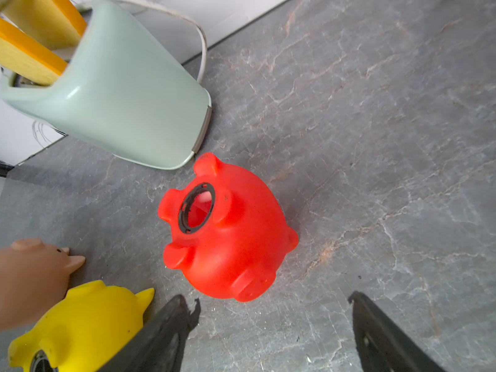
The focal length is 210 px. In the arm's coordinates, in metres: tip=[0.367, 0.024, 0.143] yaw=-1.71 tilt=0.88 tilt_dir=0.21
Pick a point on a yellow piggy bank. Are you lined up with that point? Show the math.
Yellow piggy bank: pixel (92, 323)
Going straight down, the gripper lands at: (320, 283)
Offset right in the image ≈ -0.219 m
Offset up in the image ≈ -0.039 m
Image right, in the arm's axes = (cos(yaw), sin(yaw)) = (cos(-1.71), sin(-1.71)) = (-0.139, -0.990)
Image up, in the arm's axes = (-sin(yaw), cos(yaw)) = (0.990, -0.139)
Move = offset right · image right + offset up · image up = -0.219 · (-0.139, -0.990) + (-0.039) · (0.990, -0.139) = (-0.008, 0.222) m
Target = tip + move = (0.367, 0.024) + (-0.008, 0.222) = (0.359, 0.246) m
Distance to move = √((-0.008)² + 0.222²) = 0.222 m
Lined up (within 0.02 m)? 0.222 ≥ 0.02, so no
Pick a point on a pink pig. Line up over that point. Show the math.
Pink pig: pixel (24, 274)
Going straight down, the gripper lands at: (320, 283)
Offset right in the image ≈ -0.405 m
Offset up in the image ≈ 0.000 m
Image right, in the arm's axes = (cos(yaw), sin(yaw)) = (cos(-1.71), sin(-1.71)) = (-0.139, -0.990)
Image up, in the arm's axes = (-sin(yaw), cos(yaw)) = (0.990, -0.139)
Move = offset right · image right + offset up · image up = -0.405 · (-0.139, -0.990) + 0.000 · (0.990, -0.139) = (0.056, 0.401) m
Target = tip + move = (0.367, 0.024) + (0.056, 0.401) = (0.423, 0.425) m
Distance to move = √(0.056² + 0.401²) = 0.405 m
Already lined up (within 0.02 m)? 0.405 ≥ 0.02, so no
